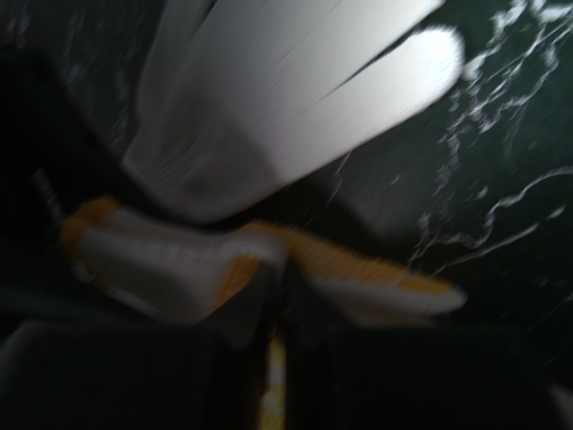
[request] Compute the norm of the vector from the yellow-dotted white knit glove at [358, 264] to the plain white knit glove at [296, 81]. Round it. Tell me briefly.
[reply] 8 centimetres
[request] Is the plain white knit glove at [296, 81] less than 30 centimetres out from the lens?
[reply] yes
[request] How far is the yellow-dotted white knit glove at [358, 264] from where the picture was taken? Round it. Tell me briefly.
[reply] About 13 centimetres from the camera.
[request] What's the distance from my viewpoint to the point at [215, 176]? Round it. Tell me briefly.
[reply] About 18 centimetres.
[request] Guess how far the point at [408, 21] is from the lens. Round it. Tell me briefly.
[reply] Close to 12 centimetres.
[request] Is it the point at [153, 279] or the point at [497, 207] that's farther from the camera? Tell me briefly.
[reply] The point at [153, 279].
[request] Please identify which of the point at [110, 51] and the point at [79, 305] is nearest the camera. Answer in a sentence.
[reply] That would be the point at [79, 305].
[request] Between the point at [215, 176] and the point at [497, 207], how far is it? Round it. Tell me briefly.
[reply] About 13 centimetres.
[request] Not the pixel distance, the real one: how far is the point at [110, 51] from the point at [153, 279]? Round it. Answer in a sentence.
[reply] They're about 20 centimetres apart.
